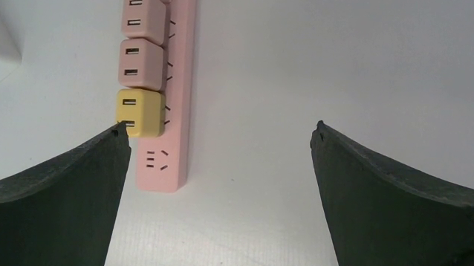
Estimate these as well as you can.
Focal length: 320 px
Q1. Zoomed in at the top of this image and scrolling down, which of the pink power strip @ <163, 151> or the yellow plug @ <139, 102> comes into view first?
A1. The yellow plug

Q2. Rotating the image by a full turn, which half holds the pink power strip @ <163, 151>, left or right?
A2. Left

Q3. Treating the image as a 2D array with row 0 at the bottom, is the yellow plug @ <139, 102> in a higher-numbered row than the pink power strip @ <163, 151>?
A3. Yes

